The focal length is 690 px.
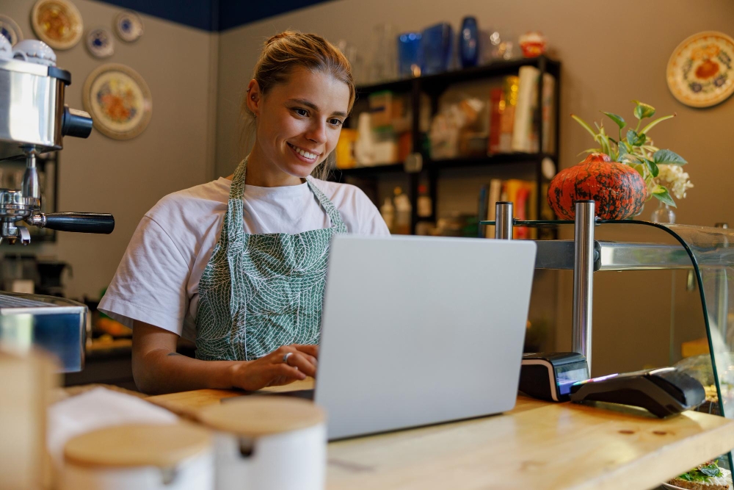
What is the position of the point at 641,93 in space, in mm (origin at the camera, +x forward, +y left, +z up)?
(3064, -1220, 673)

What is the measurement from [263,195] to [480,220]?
193cm

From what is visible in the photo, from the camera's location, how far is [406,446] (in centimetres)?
78

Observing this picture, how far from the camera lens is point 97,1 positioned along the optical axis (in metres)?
4.48

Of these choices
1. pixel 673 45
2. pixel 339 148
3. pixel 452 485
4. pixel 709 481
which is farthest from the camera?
pixel 339 148

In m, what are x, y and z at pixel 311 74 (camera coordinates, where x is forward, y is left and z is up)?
(1.56, 0.13, 0.39)

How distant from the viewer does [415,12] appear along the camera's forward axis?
153 inches

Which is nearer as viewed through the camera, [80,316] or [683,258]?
[80,316]

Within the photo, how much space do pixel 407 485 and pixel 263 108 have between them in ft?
3.83

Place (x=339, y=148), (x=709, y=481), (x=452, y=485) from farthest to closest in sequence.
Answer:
(x=339, y=148)
(x=709, y=481)
(x=452, y=485)

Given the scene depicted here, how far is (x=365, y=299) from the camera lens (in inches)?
29.3

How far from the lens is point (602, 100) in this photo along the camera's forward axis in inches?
125

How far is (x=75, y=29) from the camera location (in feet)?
14.4

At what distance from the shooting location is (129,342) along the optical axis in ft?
12.4

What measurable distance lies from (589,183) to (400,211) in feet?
7.75

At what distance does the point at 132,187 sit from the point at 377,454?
14.1 feet

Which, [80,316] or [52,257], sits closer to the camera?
[80,316]

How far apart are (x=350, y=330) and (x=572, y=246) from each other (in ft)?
2.09

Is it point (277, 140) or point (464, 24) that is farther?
point (464, 24)

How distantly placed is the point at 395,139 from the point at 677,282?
2045mm

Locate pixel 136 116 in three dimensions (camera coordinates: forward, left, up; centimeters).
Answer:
(468, 156, 87)

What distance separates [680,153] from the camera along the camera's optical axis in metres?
2.93

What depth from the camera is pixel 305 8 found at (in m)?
4.53
